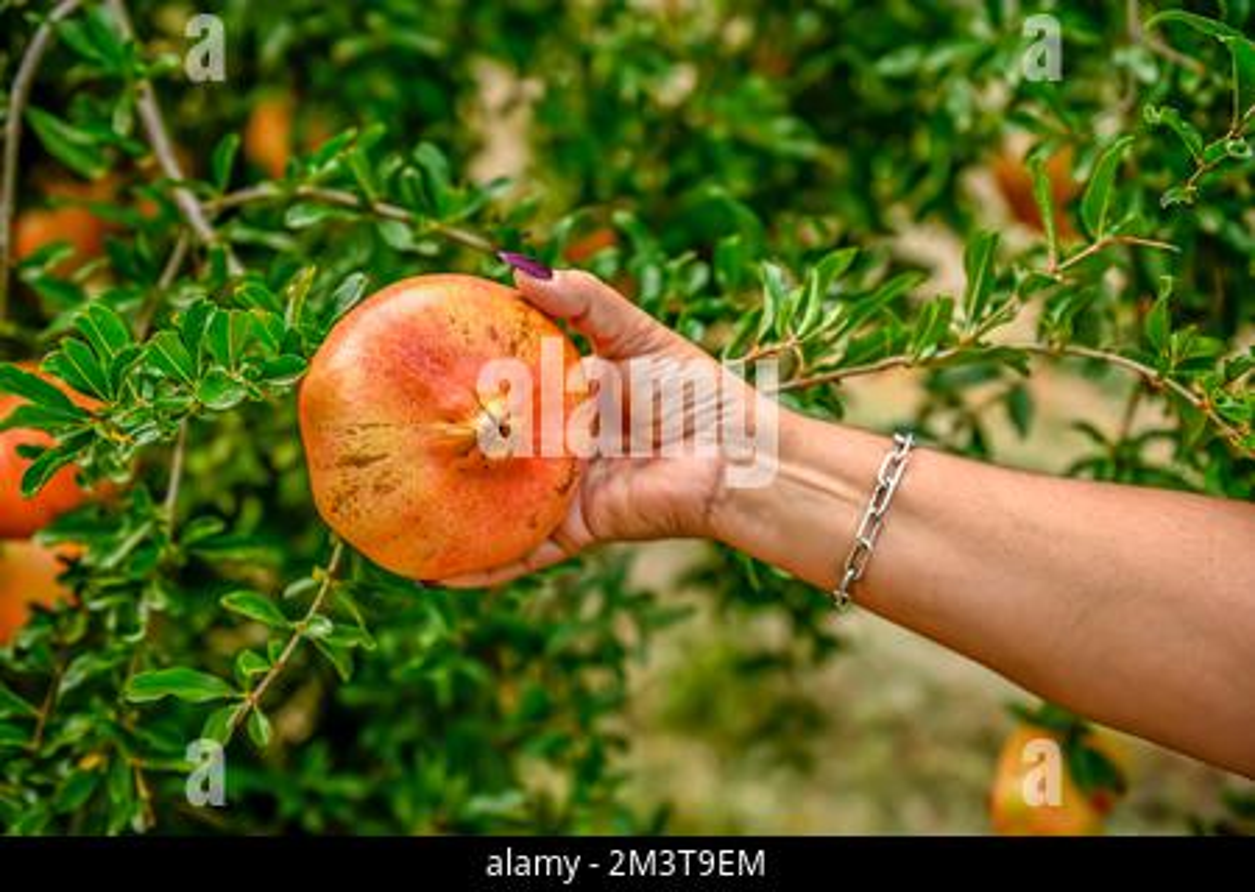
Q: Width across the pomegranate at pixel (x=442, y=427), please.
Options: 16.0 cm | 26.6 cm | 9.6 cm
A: 9.6 cm
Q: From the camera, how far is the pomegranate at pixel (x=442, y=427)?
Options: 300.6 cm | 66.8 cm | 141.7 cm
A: 66.8 cm
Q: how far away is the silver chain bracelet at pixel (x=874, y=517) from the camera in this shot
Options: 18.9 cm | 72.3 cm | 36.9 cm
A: 72.3 cm
